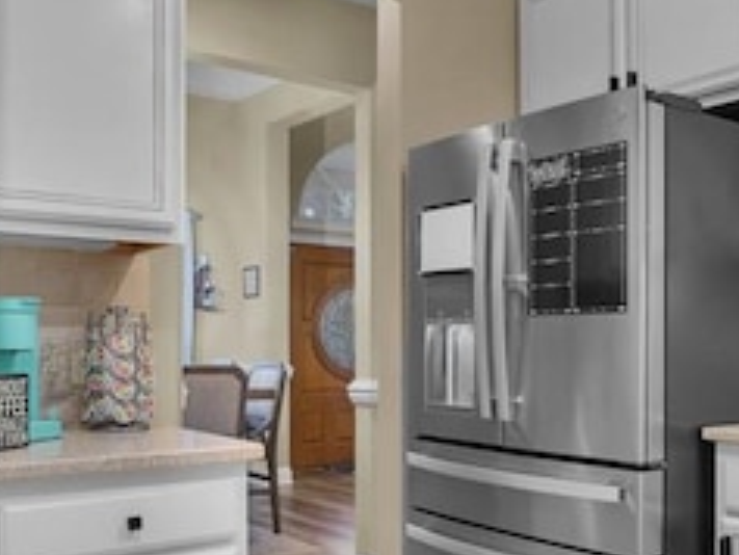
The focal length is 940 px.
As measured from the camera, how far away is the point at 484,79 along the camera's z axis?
3.34 meters

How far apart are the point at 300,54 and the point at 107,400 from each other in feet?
8.93

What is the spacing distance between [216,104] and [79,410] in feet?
17.5

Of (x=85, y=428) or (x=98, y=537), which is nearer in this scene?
(x=98, y=537)

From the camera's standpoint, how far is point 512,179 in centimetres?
259

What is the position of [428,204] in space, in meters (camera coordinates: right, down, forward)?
(0.18, -0.22, 2.89)

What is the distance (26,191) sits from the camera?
6.39ft

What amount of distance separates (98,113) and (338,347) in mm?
6450

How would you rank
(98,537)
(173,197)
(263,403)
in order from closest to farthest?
(98,537) < (173,197) < (263,403)

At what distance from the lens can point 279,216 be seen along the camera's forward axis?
23.5 feet

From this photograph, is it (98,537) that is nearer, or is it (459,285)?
(98,537)

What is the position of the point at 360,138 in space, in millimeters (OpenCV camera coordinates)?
(-48, -734, 5105)

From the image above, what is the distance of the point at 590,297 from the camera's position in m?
2.39

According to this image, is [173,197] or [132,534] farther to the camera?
[173,197]

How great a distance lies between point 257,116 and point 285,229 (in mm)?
863

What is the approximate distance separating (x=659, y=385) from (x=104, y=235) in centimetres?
136

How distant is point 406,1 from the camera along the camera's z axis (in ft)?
10.4

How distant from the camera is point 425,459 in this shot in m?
2.88

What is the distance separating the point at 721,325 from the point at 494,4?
4.94ft

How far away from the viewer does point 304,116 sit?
6739 millimetres

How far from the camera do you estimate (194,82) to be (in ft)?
21.9

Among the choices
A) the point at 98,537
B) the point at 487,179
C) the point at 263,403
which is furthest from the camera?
the point at 263,403

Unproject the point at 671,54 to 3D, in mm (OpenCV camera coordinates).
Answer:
(898, -656, 2833)
